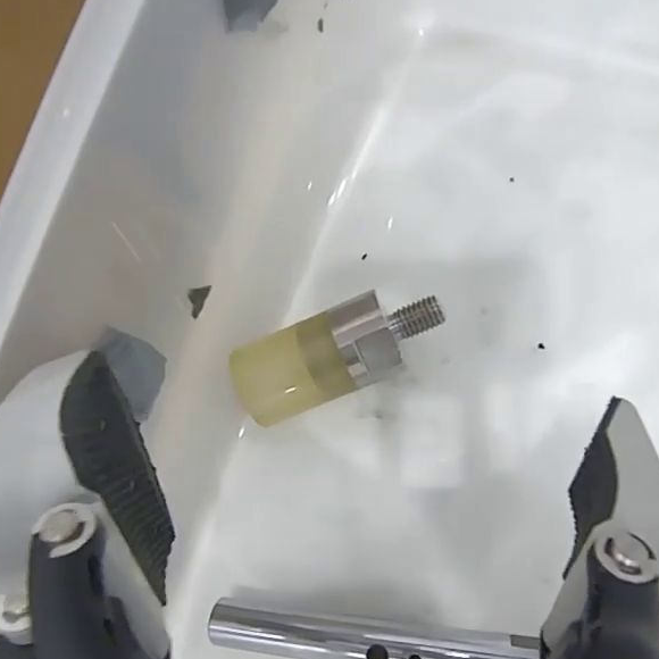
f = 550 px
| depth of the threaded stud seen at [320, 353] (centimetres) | 15.4 |
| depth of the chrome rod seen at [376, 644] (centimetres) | 15.3 |
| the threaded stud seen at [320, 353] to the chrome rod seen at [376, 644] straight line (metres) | 0.083 |
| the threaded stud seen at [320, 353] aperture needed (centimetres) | 2.5 |
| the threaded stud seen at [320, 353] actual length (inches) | 2.5 |
